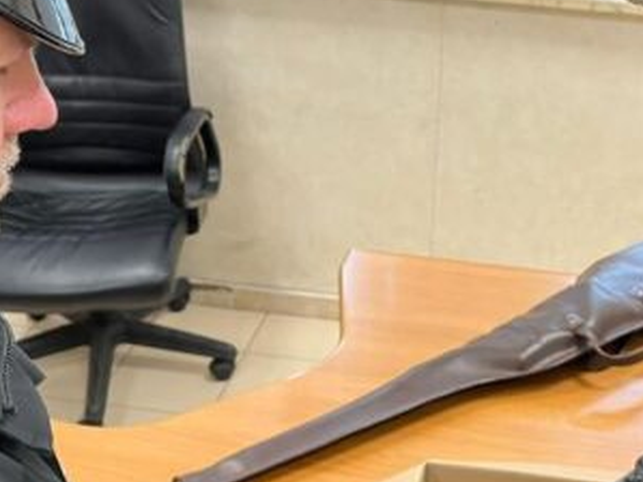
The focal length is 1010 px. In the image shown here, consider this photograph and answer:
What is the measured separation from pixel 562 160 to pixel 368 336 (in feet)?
4.64

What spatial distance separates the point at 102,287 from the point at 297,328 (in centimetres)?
98

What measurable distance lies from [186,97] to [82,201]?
0.39 meters

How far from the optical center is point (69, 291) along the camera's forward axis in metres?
2.49

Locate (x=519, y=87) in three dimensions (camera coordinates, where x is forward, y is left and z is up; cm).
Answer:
(288, -57, 44)

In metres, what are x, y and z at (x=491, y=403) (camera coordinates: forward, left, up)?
(1.58, -0.27, -0.26)

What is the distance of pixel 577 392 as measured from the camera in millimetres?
1590

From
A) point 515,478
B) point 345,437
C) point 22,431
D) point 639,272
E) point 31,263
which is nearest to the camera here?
point 22,431

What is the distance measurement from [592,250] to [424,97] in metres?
0.70

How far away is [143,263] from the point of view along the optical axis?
2.55 metres

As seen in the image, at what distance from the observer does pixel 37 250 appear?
104 inches

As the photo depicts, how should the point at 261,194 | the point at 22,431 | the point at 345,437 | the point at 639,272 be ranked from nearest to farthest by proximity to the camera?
the point at 22,431
the point at 345,437
the point at 639,272
the point at 261,194

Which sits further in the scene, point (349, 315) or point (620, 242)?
point (620, 242)

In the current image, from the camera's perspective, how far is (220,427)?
151 cm

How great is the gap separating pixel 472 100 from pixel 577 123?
32cm

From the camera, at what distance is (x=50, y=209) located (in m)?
2.80

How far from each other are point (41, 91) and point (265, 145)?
7.52 ft

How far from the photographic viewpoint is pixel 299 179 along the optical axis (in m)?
3.20

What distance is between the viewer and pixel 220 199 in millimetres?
3319

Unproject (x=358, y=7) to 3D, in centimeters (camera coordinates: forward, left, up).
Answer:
(292, -11, 66)

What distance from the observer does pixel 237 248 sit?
3378 mm

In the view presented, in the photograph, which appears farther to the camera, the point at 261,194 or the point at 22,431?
the point at 261,194

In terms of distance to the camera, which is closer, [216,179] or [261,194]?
[216,179]
